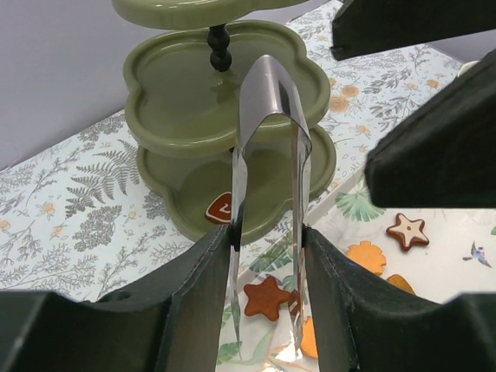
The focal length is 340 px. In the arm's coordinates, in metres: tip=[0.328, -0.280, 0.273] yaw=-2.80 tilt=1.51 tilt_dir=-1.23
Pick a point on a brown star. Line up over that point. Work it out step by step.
Brown star: pixel (266, 296)
Spot straight below the gripper: (267, 235)
Offset right in the image: about -0.007 m
Offset up in the image: about 0.051 m (measured parallel to the ground, though from here the point appears below the landing spot)
Image right, in the arm's axes = (cos(yaw), sin(yaw)) = (cos(-2.80), sin(-2.80)) = (-0.942, -0.335)
Image up, in the arm's axes = (-sin(yaw), cos(yaw)) = (0.335, -0.942)
Move = offset right * image right + offset up * image up = -0.007 * (-0.942, -0.335) + 0.051 * (0.335, -0.942) = (0.024, -0.046) m
Target = tip + move = (0.328, -0.280) + (0.024, -0.046) = (0.352, -0.326) m
Length of the move = sqrt(0.024^2 + (-0.046)^2) = 0.052 m
Lined up before moving (within 0.02 m)? 0.052 >= 0.02, so no
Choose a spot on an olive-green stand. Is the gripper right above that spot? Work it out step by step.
Olive-green stand: pixel (184, 75)
Spot straight below the gripper: (267, 235)
Offset right in the image: about -0.100 m
Offset up in the image: about 0.265 m
Image right, in the arm's axes = (cos(yaw), sin(yaw)) = (cos(-2.80), sin(-2.80)) = (-0.942, -0.335)
Image up, in the arm's axes = (-sin(yaw), cos(yaw)) = (0.335, -0.942)
Move = offset right * image right + offset up * image up = -0.100 * (-0.942, -0.335) + 0.265 * (0.335, -0.942) = (0.183, -0.216) m
Target = tip + move = (0.328, -0.280) + (0.183, -0.216) = (0.511, -0.496) m
Length of the move = sqrt(0.183^2 + (-0.216)^2) = 0.283 m
Lined up (within 0.02 m)? 0.283 >= 0.02, so no
